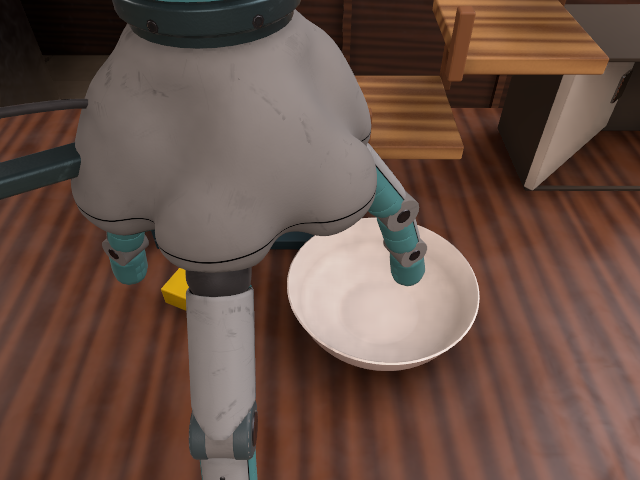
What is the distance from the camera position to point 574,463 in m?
0.409

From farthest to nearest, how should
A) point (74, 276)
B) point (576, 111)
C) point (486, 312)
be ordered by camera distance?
point (576, 111)
point (74, 276)
point (486, 312)

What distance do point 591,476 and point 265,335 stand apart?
0.301 m

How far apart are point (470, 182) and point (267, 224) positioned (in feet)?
1.818

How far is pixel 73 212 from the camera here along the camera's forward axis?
2.064 ft

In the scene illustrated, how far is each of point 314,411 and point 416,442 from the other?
0.294 ft

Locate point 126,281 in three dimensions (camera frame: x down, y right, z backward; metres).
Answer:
(0.027, -0.126, -0.330)

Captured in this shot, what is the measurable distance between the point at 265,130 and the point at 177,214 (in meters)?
0.038

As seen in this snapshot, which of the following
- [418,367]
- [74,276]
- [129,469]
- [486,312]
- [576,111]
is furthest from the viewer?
[576,111]

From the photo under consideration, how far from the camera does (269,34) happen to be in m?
0.155

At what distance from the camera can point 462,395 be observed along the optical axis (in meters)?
0.452

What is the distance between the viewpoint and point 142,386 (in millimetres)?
459

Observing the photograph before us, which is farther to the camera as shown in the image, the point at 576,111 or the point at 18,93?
the point at 18,93

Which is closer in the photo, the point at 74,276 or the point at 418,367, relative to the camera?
the point at 418,367

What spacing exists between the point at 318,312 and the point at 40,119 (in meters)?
0.578

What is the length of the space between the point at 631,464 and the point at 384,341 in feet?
0.725

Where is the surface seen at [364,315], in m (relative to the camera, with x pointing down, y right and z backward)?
(0.076, 0.045, -0.506)

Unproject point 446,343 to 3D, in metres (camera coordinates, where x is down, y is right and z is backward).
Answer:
(0.094, 0.115, -0.460)

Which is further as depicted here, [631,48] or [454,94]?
[454,94]

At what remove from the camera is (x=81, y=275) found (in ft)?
1.821

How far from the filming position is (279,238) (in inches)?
22.58

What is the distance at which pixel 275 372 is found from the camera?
0.469 meters

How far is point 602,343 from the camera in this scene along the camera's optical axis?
0.490m
